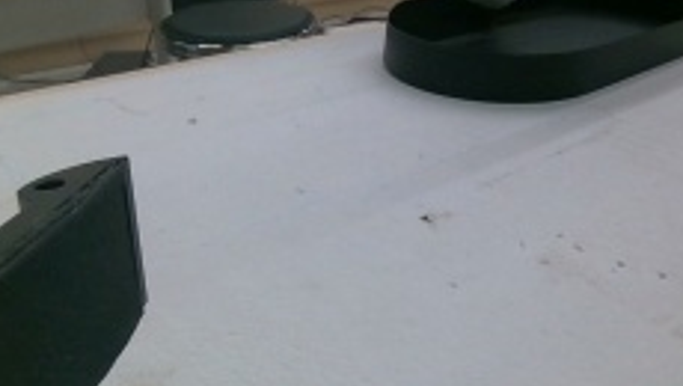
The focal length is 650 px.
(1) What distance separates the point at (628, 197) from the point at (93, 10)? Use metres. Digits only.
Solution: 1.881
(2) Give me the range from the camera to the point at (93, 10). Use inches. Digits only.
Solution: 73.7
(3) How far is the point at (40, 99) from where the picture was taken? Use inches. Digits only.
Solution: 15.1
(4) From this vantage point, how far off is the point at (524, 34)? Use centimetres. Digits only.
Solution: 50.5
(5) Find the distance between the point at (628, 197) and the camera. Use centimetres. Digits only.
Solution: 27.2
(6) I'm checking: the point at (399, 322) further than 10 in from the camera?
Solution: no
